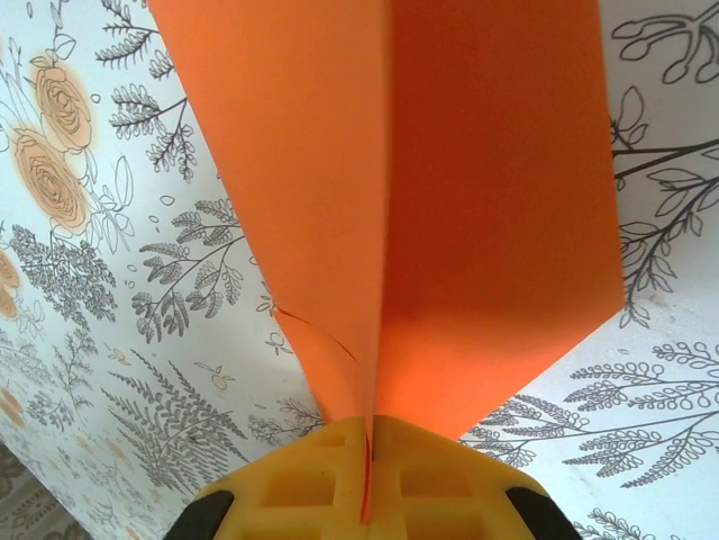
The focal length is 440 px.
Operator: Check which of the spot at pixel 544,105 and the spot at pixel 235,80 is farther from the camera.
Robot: The spot at pixel 235,80
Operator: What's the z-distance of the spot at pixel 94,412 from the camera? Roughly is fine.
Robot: About 286 mm
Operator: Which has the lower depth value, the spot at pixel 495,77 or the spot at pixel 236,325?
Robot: The spot at pixel 495,77
